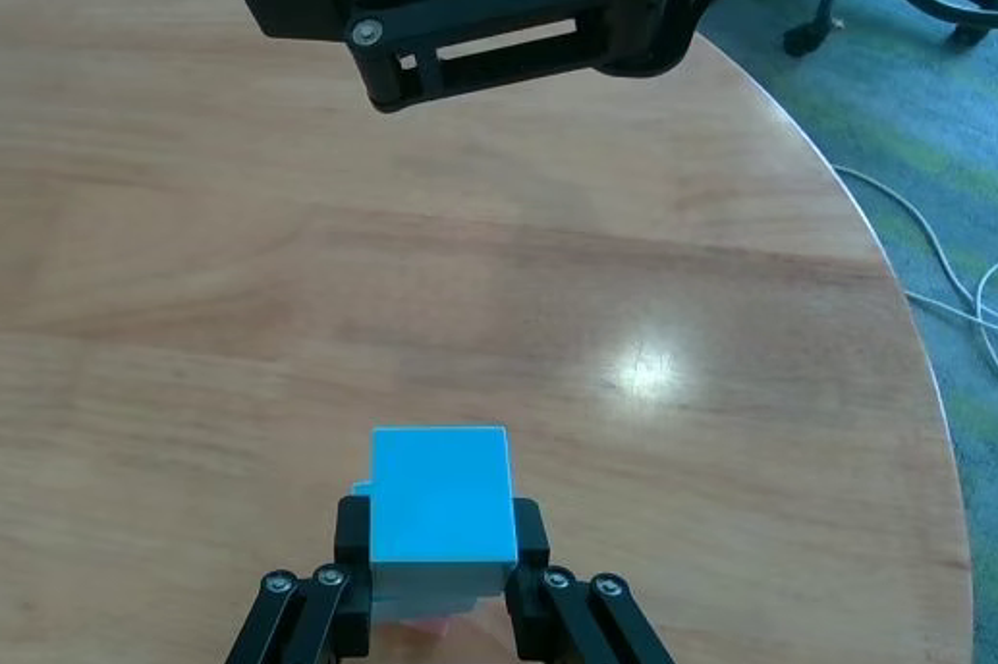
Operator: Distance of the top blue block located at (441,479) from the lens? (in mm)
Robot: 162
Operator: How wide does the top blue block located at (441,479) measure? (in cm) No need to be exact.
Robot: 3
